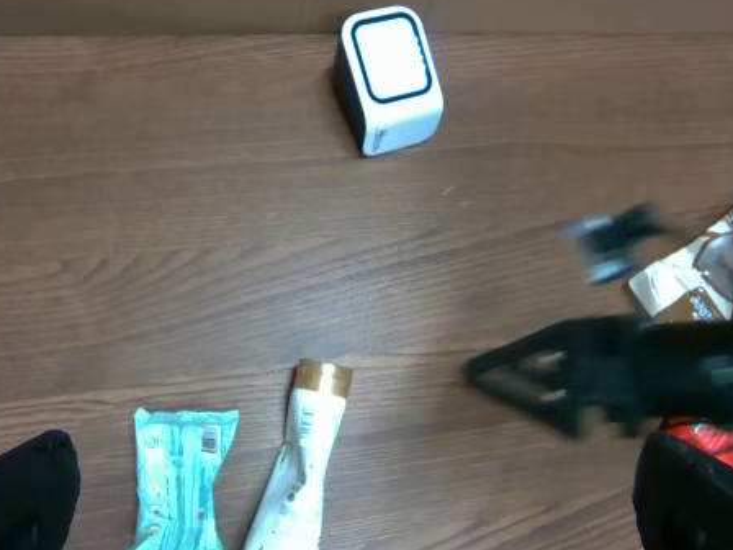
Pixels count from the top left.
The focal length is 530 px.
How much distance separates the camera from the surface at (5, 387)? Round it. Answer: Estimated at 0.44 meters.
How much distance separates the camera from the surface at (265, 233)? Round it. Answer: Estimated at 0.53 meters.
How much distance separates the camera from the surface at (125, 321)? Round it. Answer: Estimated at 0.48 meters.
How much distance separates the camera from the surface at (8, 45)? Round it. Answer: Estimated at 0.53 meters.
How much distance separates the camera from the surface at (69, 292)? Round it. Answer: Estimated at 0.47 meters.
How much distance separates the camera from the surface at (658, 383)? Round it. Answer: Estimated at 0.30 meters.
